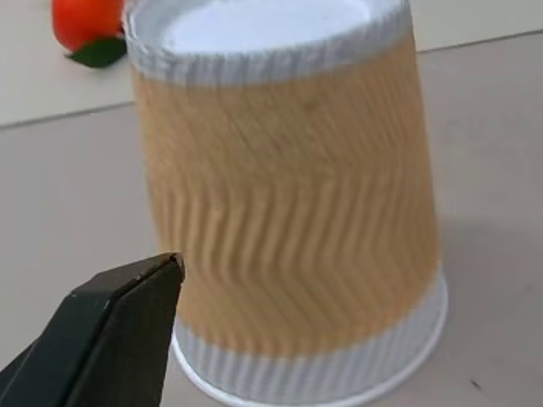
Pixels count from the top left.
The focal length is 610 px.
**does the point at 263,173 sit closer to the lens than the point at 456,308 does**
Yes.

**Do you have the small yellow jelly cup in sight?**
No.

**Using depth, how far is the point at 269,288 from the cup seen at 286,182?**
Straight-line distance, the point at 269,288 to the cup seen at 286,182: 1.0 inches.

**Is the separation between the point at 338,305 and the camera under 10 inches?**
Yes.

